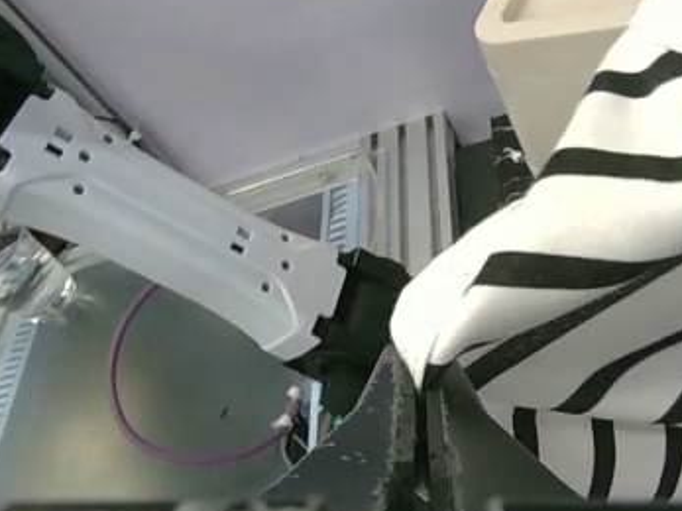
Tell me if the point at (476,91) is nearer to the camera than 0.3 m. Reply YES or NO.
NO
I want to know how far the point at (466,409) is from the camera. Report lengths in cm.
10.7 cm
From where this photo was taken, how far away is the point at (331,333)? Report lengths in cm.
45.0 cm
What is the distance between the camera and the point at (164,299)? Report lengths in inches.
30.8 in
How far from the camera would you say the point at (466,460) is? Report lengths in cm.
8.9 cm
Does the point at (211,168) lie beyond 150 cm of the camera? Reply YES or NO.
NO
